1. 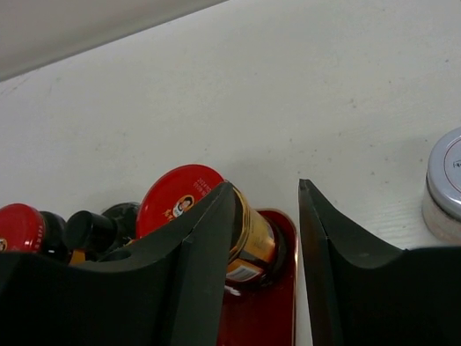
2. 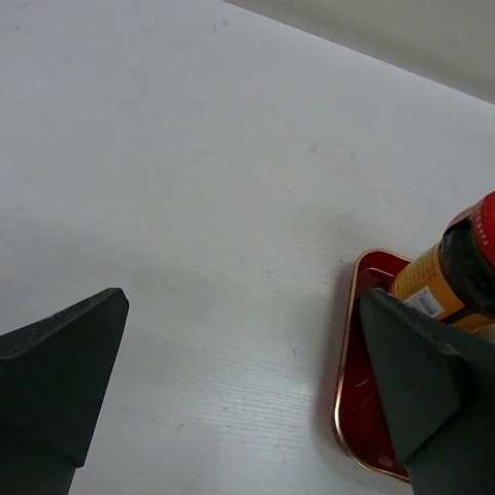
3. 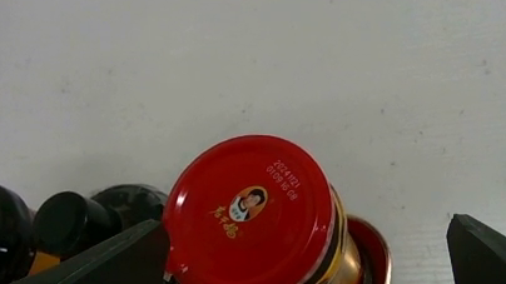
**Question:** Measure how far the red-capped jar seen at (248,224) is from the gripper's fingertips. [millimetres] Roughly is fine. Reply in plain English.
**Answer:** Distance from the fingertips to the red-capped jar seen at (248,224): 34 mm.

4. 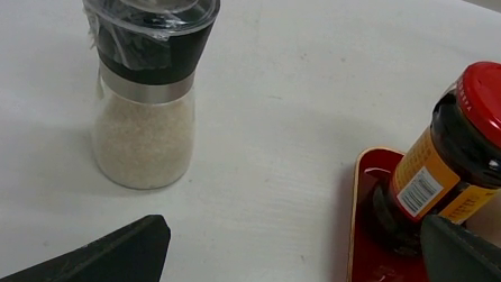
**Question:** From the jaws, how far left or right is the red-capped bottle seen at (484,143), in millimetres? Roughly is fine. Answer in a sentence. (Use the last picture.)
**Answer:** Centering the tool tip on the red-capped bottle seen at (484,143) calls for a sideways translation of 95 mm right.

